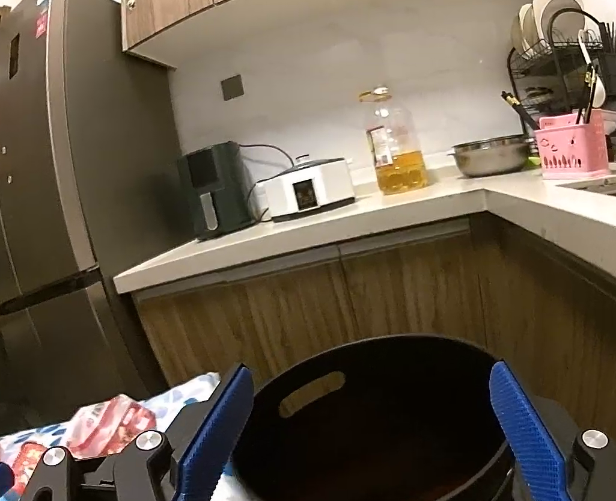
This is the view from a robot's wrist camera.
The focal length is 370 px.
Please report the distance between the lens and the point at 426,63. Report lengths in cm. Answer: 116.0 centimetres
Point to a black bin, then give the depth in cm. Answer: 377,461, 36.2 centimetres
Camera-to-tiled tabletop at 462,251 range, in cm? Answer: no tiled tabletop in view
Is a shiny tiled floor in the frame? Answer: no
